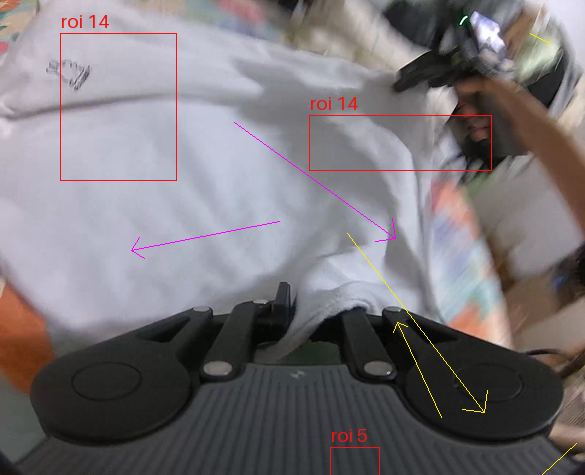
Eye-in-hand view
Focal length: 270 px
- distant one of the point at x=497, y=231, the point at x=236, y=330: the point at x=497, y=231
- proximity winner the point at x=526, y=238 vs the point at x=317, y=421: the point at x=317, y=421
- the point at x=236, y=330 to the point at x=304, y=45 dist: 61 cm
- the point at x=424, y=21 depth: 92 cm
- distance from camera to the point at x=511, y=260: 212 cm
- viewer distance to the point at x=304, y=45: 50 cm
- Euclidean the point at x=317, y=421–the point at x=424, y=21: 150 cm
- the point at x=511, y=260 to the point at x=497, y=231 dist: 35 cm
